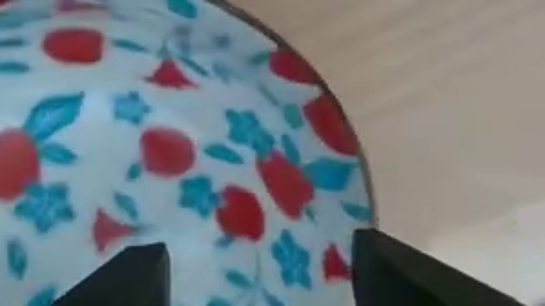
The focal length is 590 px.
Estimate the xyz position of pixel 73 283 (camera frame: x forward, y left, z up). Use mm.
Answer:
(151, 53, -34)

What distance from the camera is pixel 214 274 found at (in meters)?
0.160

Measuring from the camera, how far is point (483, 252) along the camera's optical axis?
0.207 m

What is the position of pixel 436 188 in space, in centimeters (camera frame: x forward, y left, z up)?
(19.1, -5.0, -1.1)

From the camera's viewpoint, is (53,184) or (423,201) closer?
(53,184)

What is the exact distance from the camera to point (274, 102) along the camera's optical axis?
0.161 metres

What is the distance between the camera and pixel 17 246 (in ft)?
0.472

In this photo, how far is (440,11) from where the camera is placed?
16.5cm

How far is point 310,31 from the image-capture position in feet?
0.520

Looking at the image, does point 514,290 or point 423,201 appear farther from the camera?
point 514,290

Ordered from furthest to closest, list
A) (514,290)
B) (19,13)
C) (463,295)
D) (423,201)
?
(514,290) > (423,201) > (19,13) > (463,295)

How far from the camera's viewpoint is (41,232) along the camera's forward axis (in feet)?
0.480

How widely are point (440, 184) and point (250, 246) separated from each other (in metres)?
0.066

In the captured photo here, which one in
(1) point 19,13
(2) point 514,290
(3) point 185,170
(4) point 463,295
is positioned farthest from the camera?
(2) point 514,290

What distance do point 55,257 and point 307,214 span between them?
0.069 m

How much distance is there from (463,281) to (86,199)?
0.323 ft

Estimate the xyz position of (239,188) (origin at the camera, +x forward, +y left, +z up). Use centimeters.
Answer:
(16.1, 0.9, -1.0)

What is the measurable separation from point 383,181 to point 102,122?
86mm

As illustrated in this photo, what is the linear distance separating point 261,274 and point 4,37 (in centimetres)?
9.1

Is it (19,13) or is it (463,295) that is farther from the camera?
(19,13)

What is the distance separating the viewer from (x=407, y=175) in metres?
0.186

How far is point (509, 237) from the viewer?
0.677ft

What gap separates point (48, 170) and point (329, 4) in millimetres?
84
